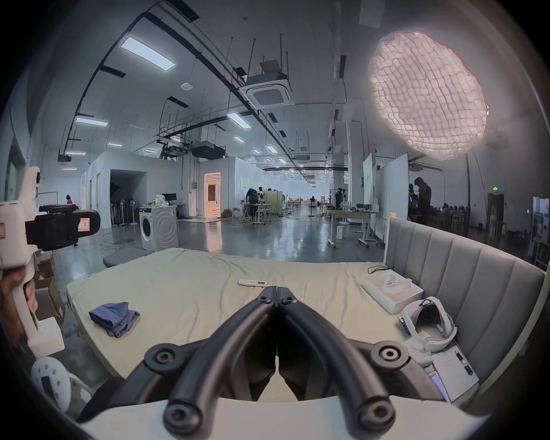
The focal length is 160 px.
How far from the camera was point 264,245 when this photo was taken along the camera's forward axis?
135.06 inches

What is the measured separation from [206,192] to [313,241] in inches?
241.15

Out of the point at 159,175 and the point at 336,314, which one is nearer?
the point at 336,314

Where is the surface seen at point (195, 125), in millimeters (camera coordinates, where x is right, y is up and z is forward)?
(-2898, 3446, 4840)

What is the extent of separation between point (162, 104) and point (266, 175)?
5.825 meters

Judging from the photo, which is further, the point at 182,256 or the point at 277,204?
the point at 277,204

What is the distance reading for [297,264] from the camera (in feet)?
3.777

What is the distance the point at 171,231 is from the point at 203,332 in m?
2.813

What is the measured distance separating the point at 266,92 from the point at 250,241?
3.398 m

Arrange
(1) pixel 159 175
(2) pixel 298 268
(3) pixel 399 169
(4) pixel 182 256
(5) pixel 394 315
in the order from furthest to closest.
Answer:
(1) pixel 159 175 > (3) pixel 399 169 > (4) pixel 182 256 > (2) pixel 298 268 > (5) pixel 394 315

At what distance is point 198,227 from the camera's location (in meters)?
5.287

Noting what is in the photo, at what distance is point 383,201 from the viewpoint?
3.314 m

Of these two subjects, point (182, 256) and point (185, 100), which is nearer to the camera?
point (182, 256)

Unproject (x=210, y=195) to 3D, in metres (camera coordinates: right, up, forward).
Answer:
(-3.233, 1.242, 7.686)

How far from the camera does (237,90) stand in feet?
10.340

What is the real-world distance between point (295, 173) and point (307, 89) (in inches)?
149.43

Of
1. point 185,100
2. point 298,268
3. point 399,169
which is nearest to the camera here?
point 298,268

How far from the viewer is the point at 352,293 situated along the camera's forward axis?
71.7 cm

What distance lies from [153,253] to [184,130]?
5.740m

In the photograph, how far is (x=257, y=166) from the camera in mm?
7929

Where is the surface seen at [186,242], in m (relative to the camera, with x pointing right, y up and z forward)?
(-2.083, -0.512, 3.464)

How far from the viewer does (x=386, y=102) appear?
0.752 metres

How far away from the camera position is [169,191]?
6.780 meters
